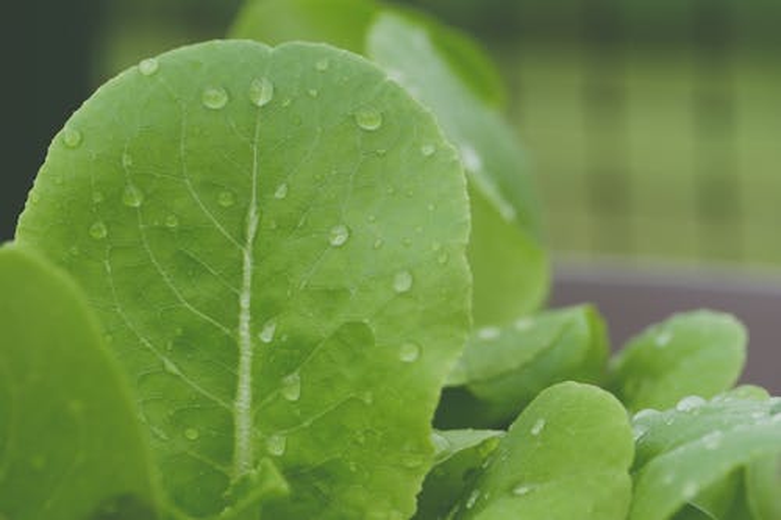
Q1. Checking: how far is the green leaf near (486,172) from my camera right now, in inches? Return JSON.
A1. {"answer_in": 22.0}

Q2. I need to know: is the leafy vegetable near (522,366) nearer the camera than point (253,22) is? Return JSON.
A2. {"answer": true}

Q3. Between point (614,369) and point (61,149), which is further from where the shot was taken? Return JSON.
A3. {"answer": "point (614,369)"}

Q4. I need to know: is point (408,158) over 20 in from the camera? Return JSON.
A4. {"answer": false}

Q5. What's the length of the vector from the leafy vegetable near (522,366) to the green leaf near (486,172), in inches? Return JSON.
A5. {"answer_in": 2.8}

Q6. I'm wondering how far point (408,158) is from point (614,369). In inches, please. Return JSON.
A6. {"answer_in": 5.5}

